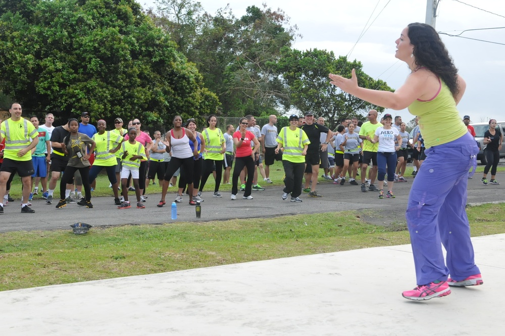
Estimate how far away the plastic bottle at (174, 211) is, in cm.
935.2
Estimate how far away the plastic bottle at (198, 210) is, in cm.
943.0
